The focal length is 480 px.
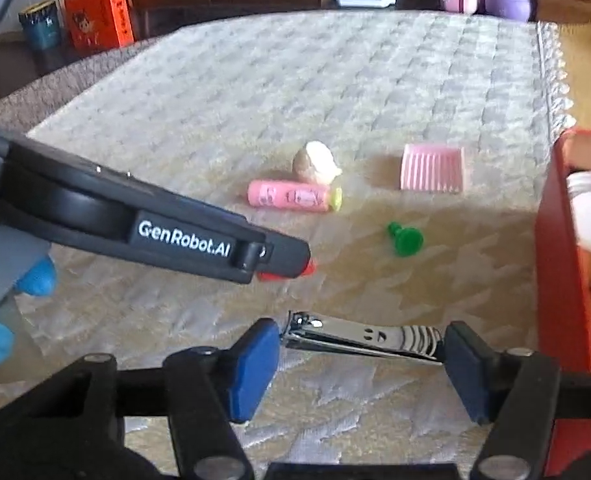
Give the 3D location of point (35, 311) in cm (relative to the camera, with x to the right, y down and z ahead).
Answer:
(-16.3, 4.5, 26.9)

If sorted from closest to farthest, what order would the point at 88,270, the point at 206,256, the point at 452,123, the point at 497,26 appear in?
1. the point at 206,256
2. the point at 88,270
3. the point at 452,123
4. the point at 497,26

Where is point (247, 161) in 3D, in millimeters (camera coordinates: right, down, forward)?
(-37, -58, 360)

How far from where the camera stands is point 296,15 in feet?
2.088

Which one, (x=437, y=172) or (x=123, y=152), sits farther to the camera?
(x=123, y=152)

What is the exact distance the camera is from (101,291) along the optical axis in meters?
0.275

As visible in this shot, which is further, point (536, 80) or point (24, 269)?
point (536, 80)

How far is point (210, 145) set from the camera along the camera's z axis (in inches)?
15.26

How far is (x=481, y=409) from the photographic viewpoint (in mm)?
93

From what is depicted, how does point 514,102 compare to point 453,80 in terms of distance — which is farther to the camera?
point 453,80

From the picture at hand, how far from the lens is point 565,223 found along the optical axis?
0.183 metres

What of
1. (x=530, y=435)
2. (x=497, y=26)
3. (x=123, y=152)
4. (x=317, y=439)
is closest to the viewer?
(x=530, y=435)

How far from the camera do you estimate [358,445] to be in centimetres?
18.6

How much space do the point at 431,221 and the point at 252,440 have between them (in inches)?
6.48

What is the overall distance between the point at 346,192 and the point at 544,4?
4.782ft

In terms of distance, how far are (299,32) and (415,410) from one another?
0.517 metres

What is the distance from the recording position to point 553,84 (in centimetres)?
40.7

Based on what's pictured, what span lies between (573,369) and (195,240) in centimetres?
13.0

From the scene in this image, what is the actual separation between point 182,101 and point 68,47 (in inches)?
102.13

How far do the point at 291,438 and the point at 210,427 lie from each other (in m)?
0.137

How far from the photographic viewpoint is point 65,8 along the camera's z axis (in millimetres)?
2330

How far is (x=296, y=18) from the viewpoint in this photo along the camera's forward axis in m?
0.624

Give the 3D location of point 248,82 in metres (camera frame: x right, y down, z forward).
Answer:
(-0.051, -0.160, 0.476)
